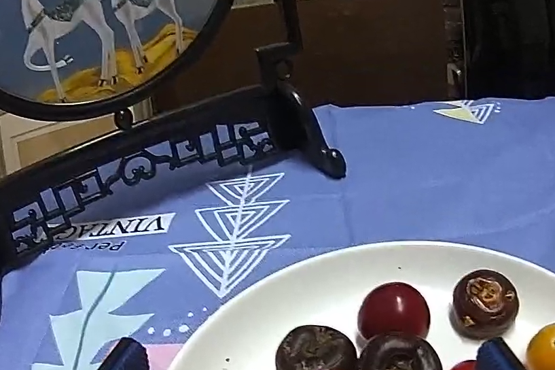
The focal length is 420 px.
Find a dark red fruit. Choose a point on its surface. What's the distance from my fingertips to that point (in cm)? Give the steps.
Where the fingertips would meet: at (310, 337), depth ≈ 13.1 cm
Dark red fruit: at (393, 307), depth ≈ 21.2 cm
Ahead = object depth - fingertip depth = 21.2 - 13.1 = 8.1 cm
Right of the fingertips ≈ 4.3 cm
Down from the fingertips ≈ 0.7 cm
Distance = √(ahead² + right² + down²) = √(8.1² + 4.3² + 0.7²) = 9.2 cm
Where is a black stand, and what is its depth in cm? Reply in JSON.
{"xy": [16, 218], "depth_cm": 34.1}
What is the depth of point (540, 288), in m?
0.23
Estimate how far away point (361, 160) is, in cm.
45.8
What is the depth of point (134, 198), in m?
0.41
